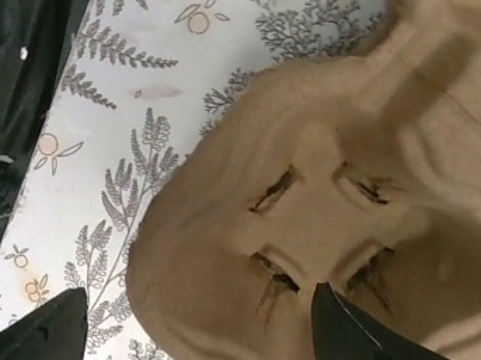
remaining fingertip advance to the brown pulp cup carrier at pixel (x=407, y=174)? approximately 2.8 cm
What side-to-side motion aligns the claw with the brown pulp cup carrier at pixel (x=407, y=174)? right 5.7 cm
